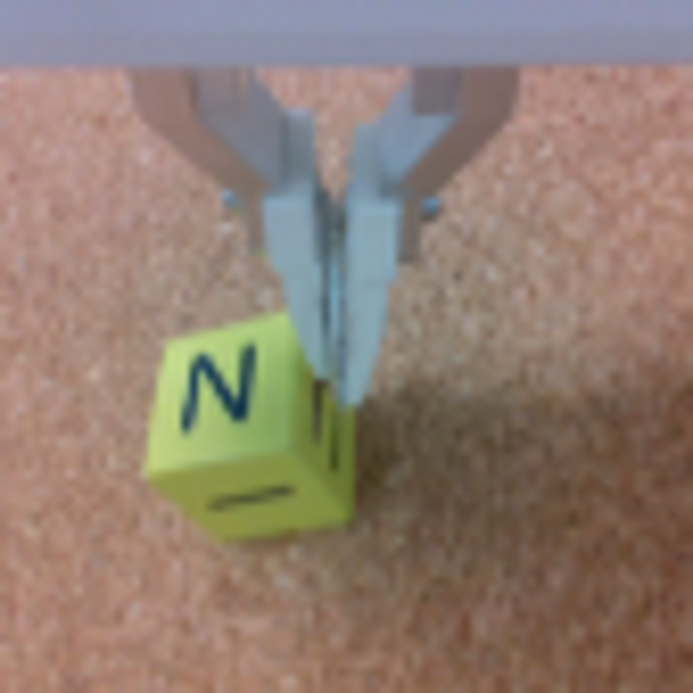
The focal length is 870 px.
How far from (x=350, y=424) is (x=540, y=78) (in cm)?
12.4

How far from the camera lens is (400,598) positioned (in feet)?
0.587

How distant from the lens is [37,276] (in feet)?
0.961

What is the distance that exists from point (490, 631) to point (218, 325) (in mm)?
118

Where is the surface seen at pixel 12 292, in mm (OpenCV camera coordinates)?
(-115, -18, 293)

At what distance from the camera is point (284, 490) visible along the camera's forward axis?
0.186m

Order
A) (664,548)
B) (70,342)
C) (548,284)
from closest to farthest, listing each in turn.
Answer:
(664,548) < (548,284) < (70,342)

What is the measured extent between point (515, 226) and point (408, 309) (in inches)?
1.40

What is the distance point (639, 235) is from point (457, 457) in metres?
0.071

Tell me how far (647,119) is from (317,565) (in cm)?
14.3

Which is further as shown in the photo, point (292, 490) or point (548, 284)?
point (548, 284)

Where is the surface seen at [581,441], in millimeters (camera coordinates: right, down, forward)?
(48, 20, 184)

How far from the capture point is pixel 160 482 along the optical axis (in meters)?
0.181

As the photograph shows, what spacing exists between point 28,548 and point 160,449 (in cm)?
6.8

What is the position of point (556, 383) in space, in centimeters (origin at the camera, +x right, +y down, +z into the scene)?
(4.5, 0.8, 19.4)

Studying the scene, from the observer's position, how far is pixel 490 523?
181 millimetres

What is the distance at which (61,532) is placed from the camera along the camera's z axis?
0.732 feet

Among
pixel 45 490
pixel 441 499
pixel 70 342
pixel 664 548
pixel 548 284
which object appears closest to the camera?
pixel 664 548

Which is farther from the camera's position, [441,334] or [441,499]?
[441,334]

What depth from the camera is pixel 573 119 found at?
241 millimetres

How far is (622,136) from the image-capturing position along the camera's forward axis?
23.0cm

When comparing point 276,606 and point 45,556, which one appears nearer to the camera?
point 276,606

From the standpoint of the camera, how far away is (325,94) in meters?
0.292
